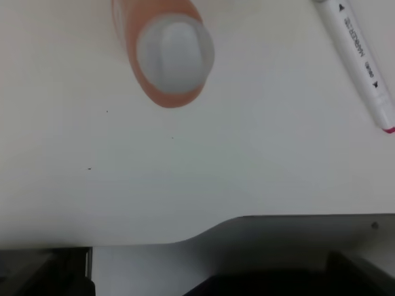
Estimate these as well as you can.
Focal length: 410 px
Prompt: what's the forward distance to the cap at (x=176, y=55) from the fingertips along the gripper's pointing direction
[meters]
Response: 0.047

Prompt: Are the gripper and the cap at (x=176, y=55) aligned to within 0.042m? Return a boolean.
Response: False

